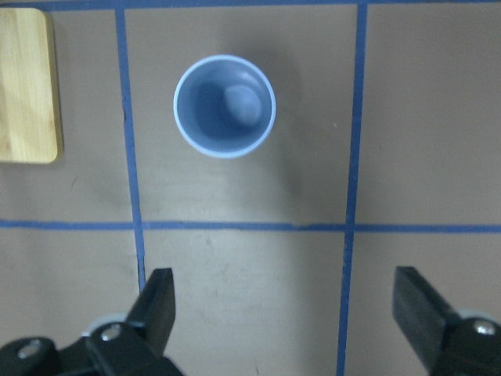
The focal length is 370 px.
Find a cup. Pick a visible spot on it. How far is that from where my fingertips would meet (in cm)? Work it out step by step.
Where the fingertips would meet: pixel (283, 275), depth: about 15.9 cm
Cup: pixel (225, 105), depth: about 38.0 cm
Ahead = object depth - fingertip depth = 38.0 - 15.9 = 22.1 cm
Right of the fingertips: about -4.4 cm
Down from the fingertips: about -12.3 cm
Straight-line distance = sqrt(ahead^2 + right^2 + down^2) = sqrt(22.1^2 + (-4.4)^2 + (-12.3)^2) = 25.7 cm
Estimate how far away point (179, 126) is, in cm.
28.4
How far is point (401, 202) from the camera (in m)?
0.396
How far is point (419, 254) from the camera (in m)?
0.408
